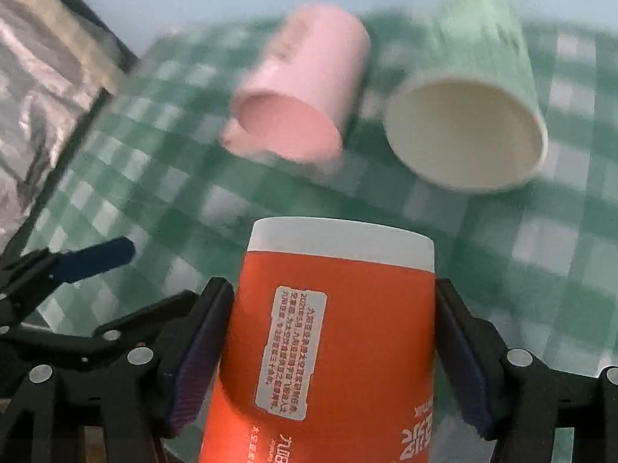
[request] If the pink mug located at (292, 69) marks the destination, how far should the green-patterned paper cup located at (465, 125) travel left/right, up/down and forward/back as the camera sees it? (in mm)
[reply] Left by 100 millimeters / up by 33 millimeters / forward by 6 millimeters.
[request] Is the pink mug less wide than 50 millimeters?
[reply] No.
